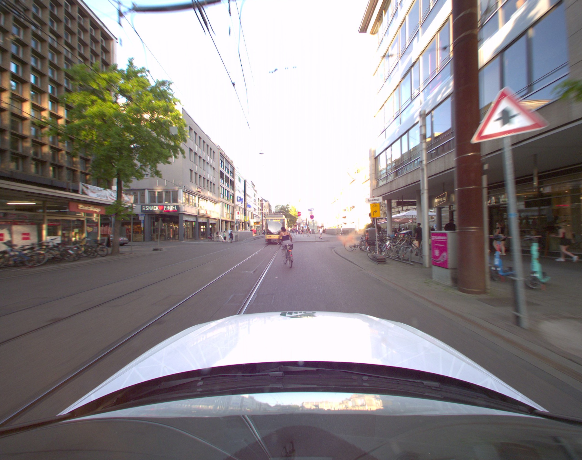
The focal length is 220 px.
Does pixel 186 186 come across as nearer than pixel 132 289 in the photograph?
No

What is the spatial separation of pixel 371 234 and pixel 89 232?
2149 cm

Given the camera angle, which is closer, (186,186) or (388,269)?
(388,269)

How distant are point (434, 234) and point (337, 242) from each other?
19157 millimetres

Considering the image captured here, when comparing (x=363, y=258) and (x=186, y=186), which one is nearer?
(x=363, y=258)

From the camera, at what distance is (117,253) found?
43.8 ft

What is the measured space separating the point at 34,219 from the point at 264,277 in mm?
16722

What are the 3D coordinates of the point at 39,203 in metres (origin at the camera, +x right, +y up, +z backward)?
(-17.06, 1.66, -14.55)

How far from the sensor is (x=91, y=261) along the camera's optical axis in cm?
1073

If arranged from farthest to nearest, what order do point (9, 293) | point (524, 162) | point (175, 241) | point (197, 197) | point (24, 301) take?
1. point (197, 197)
2. point (175, 241)
3. point (524, 162)
4. point (9, 293)
5. point (24, 301)

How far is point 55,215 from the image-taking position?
17.4m

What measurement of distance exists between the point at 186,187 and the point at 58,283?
27395 millimetres

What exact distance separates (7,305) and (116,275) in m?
3.10

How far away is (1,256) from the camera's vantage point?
8793 mm

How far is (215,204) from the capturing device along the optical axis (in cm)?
4487

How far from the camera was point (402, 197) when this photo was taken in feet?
53.1

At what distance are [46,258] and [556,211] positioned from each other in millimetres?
28060

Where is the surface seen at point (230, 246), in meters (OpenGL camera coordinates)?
(-6.81, -1.81, -22.96)

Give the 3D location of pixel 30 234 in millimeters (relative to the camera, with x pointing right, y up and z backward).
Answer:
(-15833, -323, -13024)

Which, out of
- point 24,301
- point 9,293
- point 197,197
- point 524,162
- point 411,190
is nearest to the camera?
point 24,301

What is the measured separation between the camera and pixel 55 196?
12232 mm

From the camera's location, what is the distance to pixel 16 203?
14.0 m

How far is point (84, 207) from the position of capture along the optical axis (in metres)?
14.7
